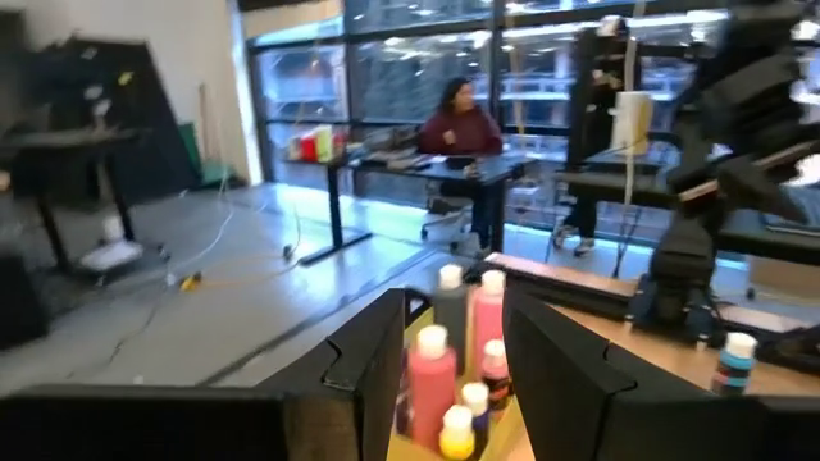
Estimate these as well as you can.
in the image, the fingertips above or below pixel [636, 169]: below
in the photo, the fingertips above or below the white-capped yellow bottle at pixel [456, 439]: above
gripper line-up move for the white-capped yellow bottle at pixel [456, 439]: 3.0 cm right and 26.2 cm down
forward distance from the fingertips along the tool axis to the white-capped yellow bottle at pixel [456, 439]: 20.6 cm
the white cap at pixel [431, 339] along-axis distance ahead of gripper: 25.9 cm
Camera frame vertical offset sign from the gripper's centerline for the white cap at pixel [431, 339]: down
